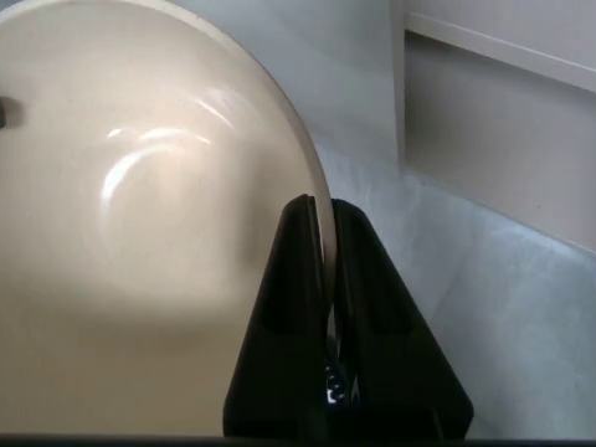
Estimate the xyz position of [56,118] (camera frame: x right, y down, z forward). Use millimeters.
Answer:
(-98, -43, 164)

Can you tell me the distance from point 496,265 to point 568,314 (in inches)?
4.28

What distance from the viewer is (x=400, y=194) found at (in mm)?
628

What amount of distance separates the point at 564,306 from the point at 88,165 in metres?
0.60

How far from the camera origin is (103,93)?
16.0 centimetres

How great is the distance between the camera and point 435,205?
612mm

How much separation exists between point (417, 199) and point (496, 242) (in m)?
0.12

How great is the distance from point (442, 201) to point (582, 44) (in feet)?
1.42

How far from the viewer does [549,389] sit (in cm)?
54.9

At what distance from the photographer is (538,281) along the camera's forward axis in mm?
566

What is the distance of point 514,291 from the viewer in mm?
573

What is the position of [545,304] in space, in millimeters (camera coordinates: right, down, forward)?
(338, 111, 560)

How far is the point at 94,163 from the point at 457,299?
540mm

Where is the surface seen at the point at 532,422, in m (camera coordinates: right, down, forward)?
(0.315, 0.268, 0.551)

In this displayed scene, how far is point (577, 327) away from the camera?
547mm

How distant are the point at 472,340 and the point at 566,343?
118 millimetres

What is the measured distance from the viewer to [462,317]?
1.924 ft

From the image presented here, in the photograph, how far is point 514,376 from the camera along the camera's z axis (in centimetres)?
56.1
